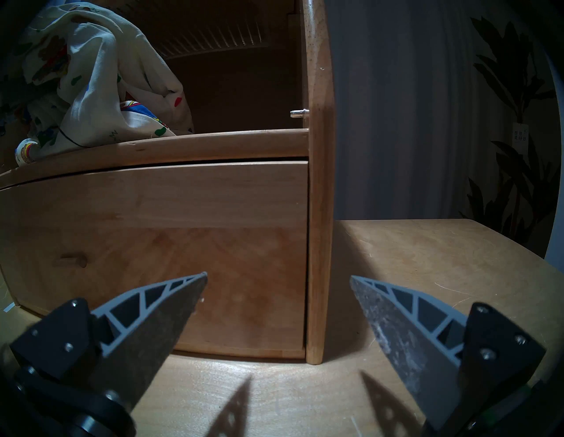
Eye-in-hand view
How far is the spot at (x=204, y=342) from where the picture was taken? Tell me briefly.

The spot at (x=204, y=342) lies at roughly 16.3cm from the camera.

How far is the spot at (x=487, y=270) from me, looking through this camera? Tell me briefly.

The estimated depth of the spot at (x=487, y=270) from the camera is 26.4cm.

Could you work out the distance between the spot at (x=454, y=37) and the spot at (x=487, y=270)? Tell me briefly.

The spot at (x=454, y=37) and the spot at (x=487, y=270) are 120.1cm apart.

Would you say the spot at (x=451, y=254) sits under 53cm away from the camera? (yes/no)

Yes.

